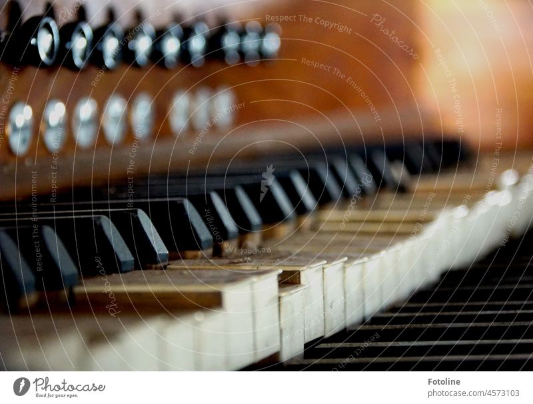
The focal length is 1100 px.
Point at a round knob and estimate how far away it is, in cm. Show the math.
Pixel: (20, 128)
Endpoints: (18, 155), (21, 102)
Size in pixels = √((21 - 18)² + (155 - 102)²) = 53 px
True size ≈ 2.1 cm
Depth = focal length · true size / size in pixels = 1100 · 2.1 / 53 = 43.6 cm
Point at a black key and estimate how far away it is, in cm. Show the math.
Pixel: (178, 225)
Endpoints: (135, 201), (209, 251)
Size in pixels = √((209 - 135)² + (251 - 201)²) = 89 px
True size ≈ 3.4 cm
Depth = focal length · true size / size in pixels = 1100 · 3.4 / 89 = 42.0 cm
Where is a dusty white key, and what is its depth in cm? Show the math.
Pixel: (186, 296)
Endpoints: (84, 280), (252, 316)
Size in pixels = √((252 - 84)² + (316 - 280)²) = 172 px
True size ≈ 5.6 cm
Depth = focal length · true size / size in pixels = 1100 · 5.6 / 172 = 35.8 cm
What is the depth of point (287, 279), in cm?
38.5
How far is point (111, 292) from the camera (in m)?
0.359
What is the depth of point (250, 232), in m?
0.459
